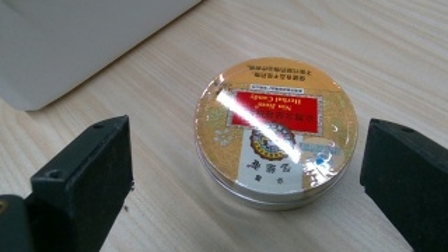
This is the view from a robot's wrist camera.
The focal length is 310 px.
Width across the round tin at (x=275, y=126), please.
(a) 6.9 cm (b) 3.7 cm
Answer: a
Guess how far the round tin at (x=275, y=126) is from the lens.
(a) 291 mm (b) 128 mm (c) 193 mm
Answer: b
